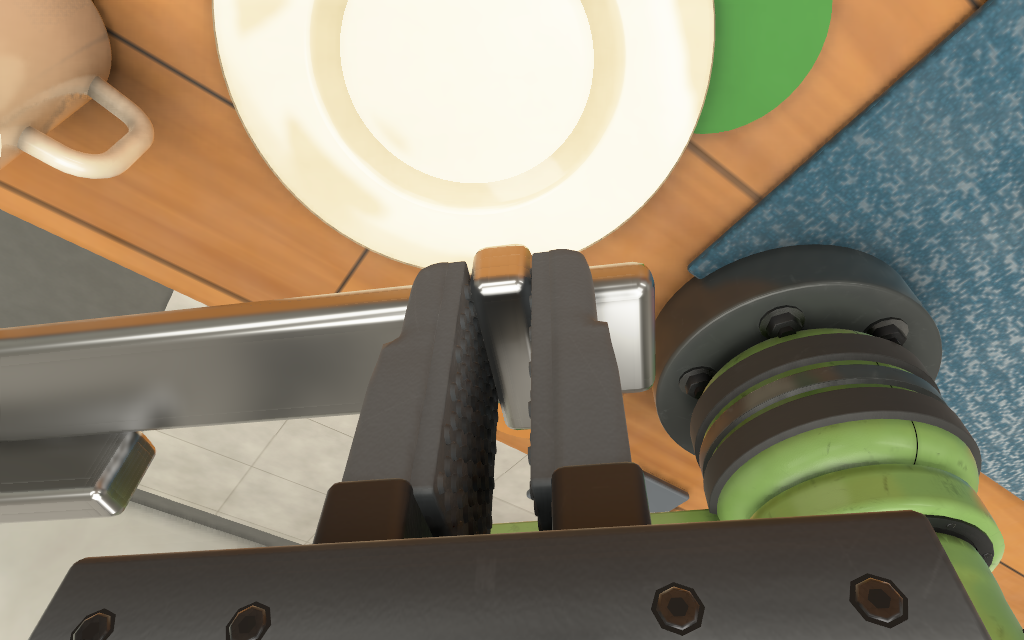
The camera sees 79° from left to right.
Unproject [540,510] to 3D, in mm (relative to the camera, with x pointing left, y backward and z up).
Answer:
(-4, -83, -26)

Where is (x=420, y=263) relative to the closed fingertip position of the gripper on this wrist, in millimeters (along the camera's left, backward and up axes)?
(57, -247, 36)

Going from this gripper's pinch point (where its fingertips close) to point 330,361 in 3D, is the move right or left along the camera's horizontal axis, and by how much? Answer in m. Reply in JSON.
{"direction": "left", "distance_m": 0.042}

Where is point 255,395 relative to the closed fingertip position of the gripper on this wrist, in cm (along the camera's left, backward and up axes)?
(6.3, -1.8, -1.7)

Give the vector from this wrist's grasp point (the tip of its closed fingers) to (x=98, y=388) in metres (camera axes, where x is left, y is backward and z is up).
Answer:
(0.101, -0.019, -0.015)

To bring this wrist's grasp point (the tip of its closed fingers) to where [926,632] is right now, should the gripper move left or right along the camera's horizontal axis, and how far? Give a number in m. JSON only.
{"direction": "right", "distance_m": 0.035}

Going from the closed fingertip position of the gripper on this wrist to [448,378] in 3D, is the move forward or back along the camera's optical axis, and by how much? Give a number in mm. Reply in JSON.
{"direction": "back", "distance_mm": 35}

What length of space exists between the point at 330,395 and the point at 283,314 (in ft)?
0.081

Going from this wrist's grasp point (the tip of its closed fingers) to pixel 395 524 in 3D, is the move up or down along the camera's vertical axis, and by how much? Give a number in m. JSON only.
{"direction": "down", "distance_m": 0.024}

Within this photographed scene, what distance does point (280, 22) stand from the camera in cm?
29.1

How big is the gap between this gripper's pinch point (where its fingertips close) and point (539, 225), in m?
0.237

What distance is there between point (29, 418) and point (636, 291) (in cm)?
15.6

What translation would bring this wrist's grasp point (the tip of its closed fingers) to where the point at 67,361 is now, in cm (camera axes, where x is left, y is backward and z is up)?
(10.4, -1.2, -0.8)

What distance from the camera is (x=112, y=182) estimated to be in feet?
1.202

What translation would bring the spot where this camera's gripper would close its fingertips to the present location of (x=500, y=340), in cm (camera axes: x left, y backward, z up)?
(0.3, 0.8, -0.3)

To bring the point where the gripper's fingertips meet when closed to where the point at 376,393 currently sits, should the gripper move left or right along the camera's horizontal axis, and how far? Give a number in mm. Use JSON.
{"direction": "left", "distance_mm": 21}

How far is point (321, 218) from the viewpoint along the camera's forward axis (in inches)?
14.12

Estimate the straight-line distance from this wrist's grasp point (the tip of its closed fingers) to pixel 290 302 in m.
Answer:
0.050

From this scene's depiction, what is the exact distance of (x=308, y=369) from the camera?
14.3 centimetres
